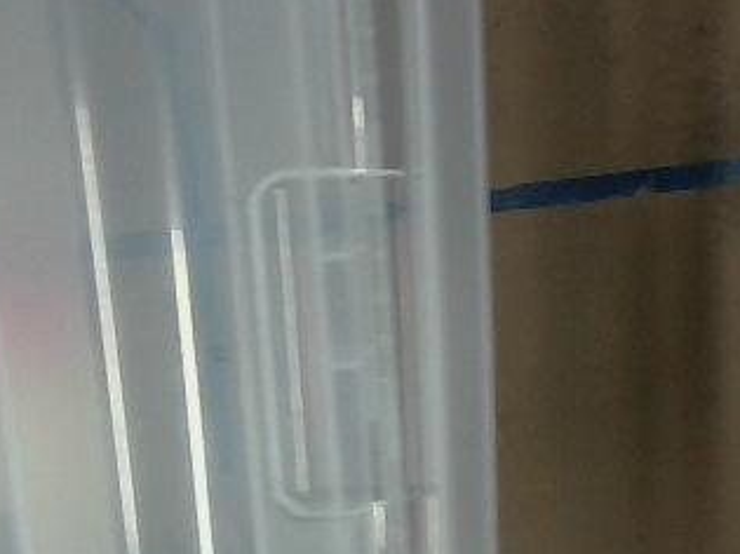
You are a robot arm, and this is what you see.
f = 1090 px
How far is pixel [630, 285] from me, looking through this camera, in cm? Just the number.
45.1
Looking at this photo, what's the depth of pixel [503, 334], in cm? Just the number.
45.3
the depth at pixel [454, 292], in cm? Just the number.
29.2
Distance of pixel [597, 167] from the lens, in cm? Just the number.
44.3
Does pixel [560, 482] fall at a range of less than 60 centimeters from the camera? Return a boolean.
true
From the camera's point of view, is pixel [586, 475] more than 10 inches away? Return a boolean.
true
